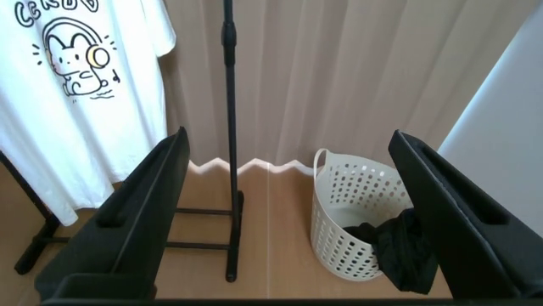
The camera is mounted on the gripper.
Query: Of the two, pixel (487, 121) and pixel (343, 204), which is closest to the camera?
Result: pixel (487, 121)
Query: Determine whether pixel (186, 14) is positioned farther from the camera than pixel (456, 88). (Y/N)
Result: N
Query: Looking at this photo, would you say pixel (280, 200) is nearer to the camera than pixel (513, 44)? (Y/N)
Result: N
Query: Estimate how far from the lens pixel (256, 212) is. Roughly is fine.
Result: roughly 45 in
